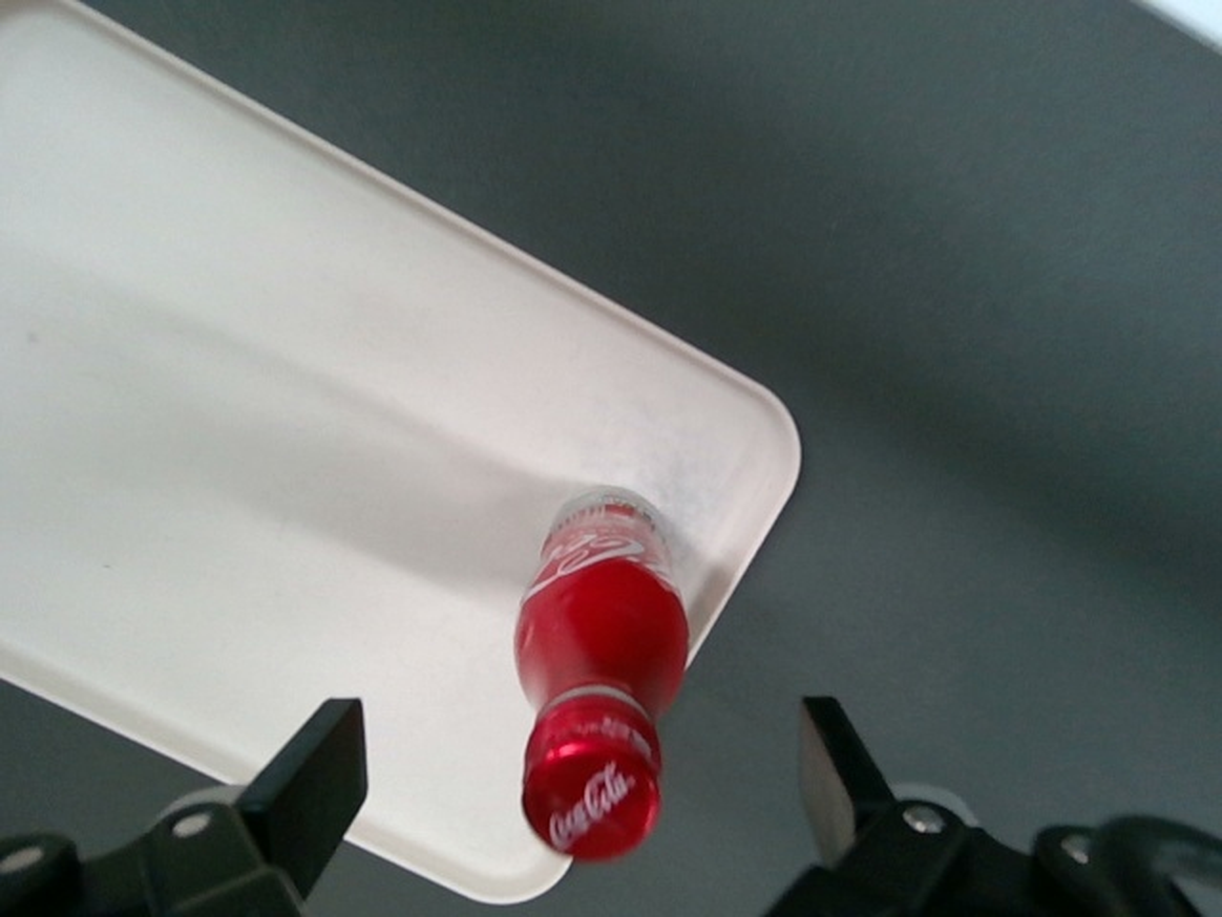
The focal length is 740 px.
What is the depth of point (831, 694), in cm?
33.7
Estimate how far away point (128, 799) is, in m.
0.336
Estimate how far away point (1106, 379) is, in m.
0.318
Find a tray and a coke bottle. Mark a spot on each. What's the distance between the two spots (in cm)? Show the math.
Tray: pixel (231, 421), depth: about 30.9 cm
Coke bottle: pixel (598, 658), depth: about 17.9 cm
Gap across the image: about 17.1 cm
Depth gap = 30.9 - 17.9 = 13.0 cm
Distance = sqrt(gap across the image^2 + depth gap^2) = sqrt(17.1^2 + 13.0^2) = 21.5 cm
